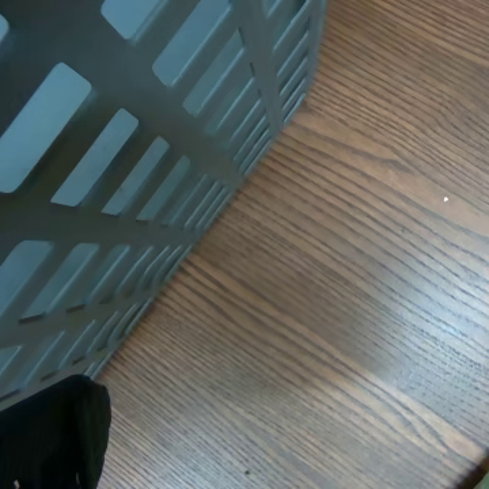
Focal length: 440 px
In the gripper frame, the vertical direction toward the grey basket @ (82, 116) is up.
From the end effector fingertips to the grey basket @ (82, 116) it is 3 in.
